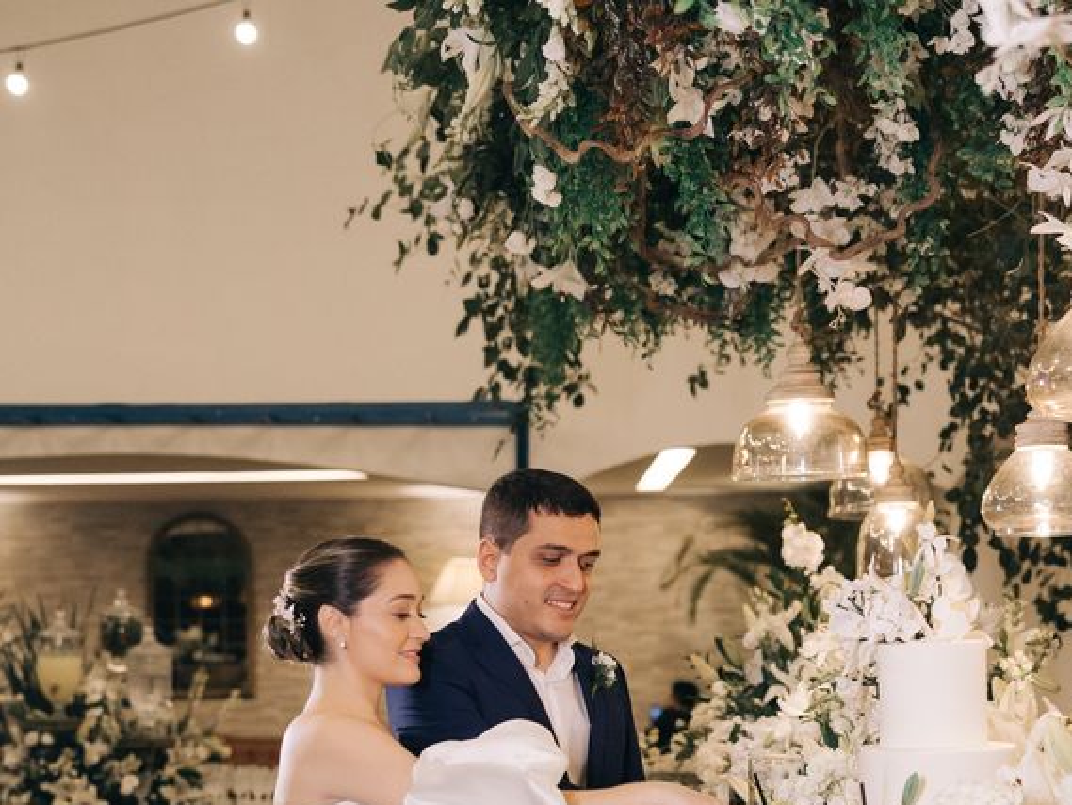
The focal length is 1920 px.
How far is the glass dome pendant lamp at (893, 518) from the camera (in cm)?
543.4
